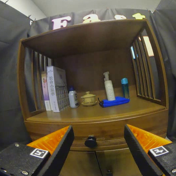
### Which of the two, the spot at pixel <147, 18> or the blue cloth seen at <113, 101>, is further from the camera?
the spot at pixel <147, 18>

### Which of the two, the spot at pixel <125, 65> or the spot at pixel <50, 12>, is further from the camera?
the spot at pixel <50, 12>

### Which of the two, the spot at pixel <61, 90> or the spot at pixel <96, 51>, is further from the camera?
the spot at pixel <96, 51>

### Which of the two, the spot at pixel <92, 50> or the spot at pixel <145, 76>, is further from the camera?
the spot at pixel <92, 50>

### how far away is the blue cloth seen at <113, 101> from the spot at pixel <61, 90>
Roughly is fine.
0.27 meters

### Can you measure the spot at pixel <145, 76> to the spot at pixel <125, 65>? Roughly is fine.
0.23 meters

